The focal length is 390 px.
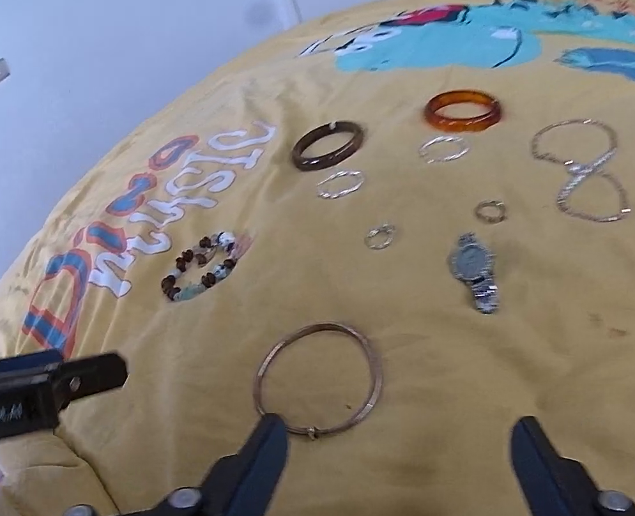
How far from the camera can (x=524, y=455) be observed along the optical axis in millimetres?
83

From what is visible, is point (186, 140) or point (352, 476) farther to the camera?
point (186, 140)

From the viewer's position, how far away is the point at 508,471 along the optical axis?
0.429 feet

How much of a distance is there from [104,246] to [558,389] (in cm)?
44.1

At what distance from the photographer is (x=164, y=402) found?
0.222 meters

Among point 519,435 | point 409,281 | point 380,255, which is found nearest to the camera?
point 519,435

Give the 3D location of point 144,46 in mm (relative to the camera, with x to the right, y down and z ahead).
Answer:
(-850, -996, 1529)

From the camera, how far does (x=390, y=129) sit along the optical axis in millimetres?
372

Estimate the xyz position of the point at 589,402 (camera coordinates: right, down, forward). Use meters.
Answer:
(0.119, 0.062, 0.136)

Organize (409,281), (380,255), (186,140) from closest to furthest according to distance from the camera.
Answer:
1. (409,281)
2. (380,255)
3. (186,140)

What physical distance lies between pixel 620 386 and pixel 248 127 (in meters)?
0.483

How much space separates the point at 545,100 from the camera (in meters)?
0.327

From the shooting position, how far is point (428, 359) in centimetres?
18.6

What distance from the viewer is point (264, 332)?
237 millimetres

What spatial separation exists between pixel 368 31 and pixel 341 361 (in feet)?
2.463

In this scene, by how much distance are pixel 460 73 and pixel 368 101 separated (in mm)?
115

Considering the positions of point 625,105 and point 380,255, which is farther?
point 625,105

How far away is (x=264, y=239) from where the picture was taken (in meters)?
0.301

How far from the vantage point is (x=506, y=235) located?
0.227m

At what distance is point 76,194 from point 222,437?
2.262 feet

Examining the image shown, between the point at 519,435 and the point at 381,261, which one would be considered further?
the point at 381,261

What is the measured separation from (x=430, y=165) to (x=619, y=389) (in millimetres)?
224

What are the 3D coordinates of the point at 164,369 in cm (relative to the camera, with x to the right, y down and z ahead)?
(-10.4, 6.9, 24.2)
